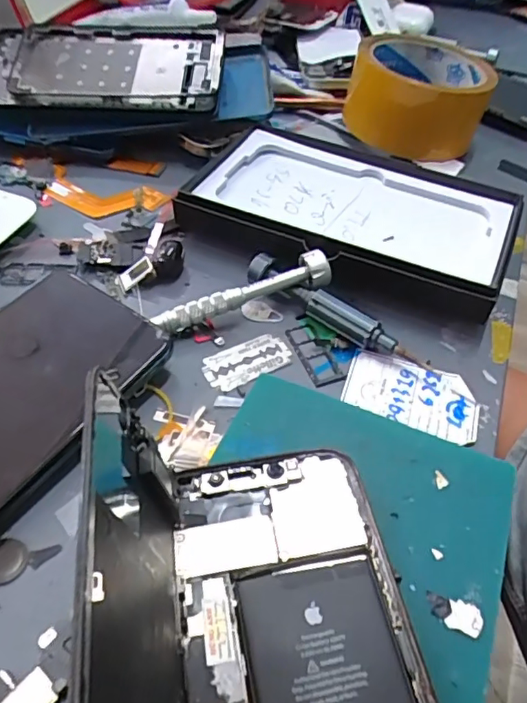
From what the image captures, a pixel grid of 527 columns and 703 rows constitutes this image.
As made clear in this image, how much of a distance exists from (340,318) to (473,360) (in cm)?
6.8

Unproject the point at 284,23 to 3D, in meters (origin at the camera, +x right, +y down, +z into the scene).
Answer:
(0.019, -0.296, 0.492)

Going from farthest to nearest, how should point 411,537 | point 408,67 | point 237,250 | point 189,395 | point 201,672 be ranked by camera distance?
1. point 408,67
2. point 237,250
3. point 189,395
4. point 411,537
5. point 201,672

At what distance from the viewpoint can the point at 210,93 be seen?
13.83 inches

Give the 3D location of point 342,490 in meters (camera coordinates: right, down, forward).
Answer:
(0.027, 0.048, 0.188)

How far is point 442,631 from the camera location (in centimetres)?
16.8

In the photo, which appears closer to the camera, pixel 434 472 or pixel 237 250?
pixel 434 472

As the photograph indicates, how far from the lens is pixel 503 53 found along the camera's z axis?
0.486m

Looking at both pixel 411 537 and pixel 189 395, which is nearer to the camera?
pixel 411 537

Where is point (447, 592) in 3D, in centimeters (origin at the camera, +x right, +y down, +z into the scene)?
(5.9, 7.7, 17.5)

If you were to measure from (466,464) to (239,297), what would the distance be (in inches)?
4.97

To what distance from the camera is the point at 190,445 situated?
223 millimetres

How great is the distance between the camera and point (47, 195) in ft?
1.103

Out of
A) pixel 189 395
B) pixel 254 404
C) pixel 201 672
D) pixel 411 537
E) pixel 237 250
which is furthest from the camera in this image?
pixel 237 250

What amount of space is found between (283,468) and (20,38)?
1.199 feet

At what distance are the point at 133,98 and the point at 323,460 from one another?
0.277 meters

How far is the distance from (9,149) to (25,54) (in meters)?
0.074

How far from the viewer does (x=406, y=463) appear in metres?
0.206

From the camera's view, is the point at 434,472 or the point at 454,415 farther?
the point at 454,415

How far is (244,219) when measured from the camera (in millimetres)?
288

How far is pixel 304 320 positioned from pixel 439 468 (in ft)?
0.336

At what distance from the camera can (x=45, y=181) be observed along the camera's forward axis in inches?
13.56

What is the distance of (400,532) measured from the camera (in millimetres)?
188
